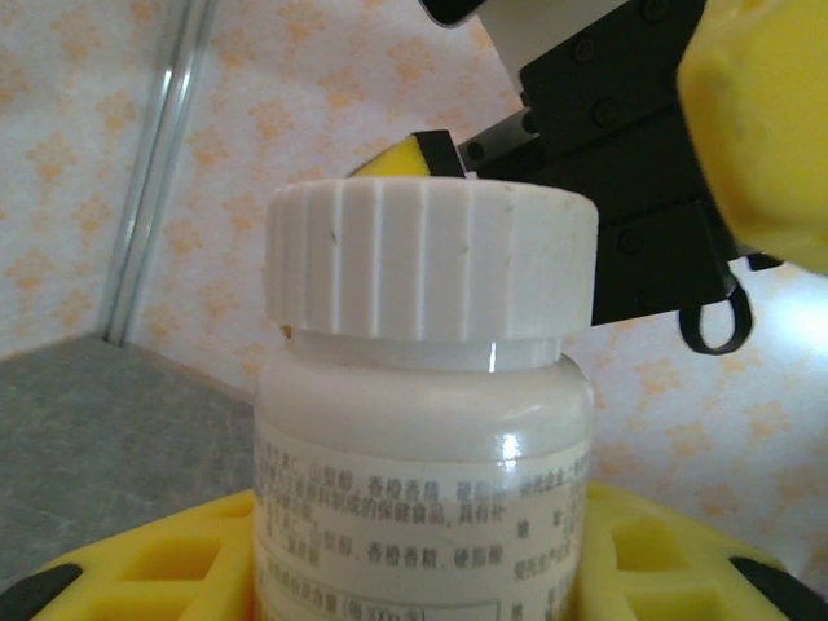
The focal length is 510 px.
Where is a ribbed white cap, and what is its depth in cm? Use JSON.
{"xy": [437, 259], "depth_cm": 4.6}
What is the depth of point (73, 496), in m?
0.412
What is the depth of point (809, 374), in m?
0.607
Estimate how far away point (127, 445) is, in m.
0.492
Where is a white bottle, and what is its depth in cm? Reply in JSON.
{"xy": [423, 410], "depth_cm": 4.7}
